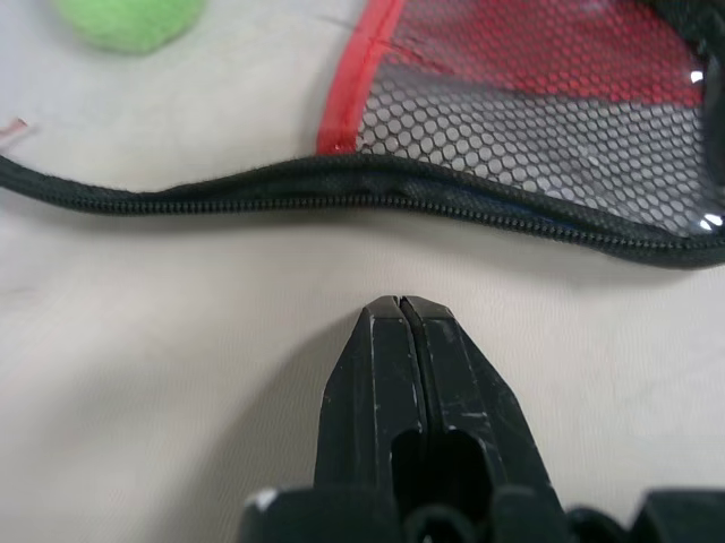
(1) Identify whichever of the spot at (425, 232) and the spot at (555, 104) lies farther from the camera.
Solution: spot at (555, 104)
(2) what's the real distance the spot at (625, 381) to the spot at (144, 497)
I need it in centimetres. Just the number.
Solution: 10.5
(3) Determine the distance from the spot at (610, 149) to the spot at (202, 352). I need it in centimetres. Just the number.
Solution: 11.9
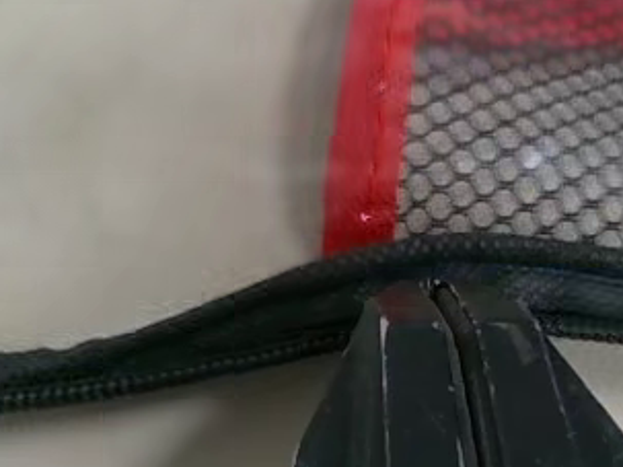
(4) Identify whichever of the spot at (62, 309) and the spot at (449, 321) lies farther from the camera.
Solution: spot at (62, 309)
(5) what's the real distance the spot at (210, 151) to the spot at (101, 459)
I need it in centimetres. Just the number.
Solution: 5.1
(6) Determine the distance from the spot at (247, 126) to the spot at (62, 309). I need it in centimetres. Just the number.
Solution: 4.1
